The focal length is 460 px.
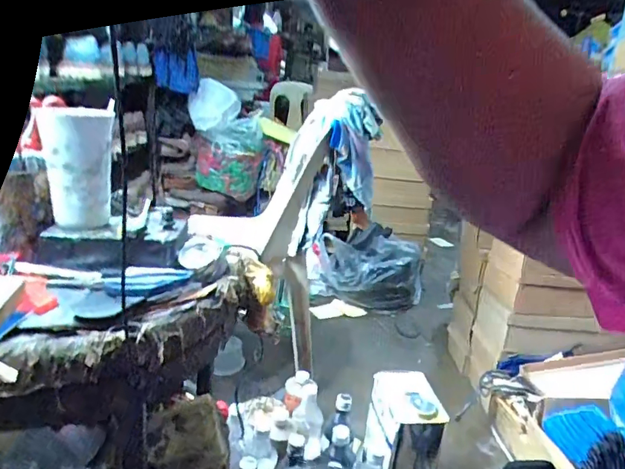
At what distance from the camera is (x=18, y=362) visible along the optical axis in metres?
0.362

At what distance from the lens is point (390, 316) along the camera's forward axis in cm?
164.4

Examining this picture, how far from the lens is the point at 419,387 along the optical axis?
0.925 meters

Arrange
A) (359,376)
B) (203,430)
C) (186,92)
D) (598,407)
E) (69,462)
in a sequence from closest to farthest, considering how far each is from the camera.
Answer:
(69,462) < (203,430) < (598,407) < (359,376) < (186,92)

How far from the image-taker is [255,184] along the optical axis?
73.96 inches

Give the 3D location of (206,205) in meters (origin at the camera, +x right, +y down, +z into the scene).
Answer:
(-0.441, -0.122, 1.906)

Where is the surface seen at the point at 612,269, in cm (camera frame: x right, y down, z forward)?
(15.1, 1.8, 23.1)

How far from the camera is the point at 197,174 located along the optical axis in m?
1.838

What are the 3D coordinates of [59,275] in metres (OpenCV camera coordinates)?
(-0.289, 0.047, 0.525)

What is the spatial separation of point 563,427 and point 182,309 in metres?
0.752

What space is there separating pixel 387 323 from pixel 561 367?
0.608 m

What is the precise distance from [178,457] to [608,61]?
270.8 centimetres

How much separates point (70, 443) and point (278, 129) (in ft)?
5.819

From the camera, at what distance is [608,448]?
2.510 feet

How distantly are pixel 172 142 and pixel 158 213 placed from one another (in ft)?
0.940

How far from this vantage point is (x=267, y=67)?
2.727 metres

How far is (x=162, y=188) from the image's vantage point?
184.9cm

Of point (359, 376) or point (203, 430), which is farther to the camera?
point (359, 376)

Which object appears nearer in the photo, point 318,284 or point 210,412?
point 210,412

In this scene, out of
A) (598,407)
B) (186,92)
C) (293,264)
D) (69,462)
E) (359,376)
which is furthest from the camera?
(186,92)

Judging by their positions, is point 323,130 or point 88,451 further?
point 323,130

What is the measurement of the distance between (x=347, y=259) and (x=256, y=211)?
52.0 centimetres

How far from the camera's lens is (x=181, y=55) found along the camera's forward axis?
1.600 meters
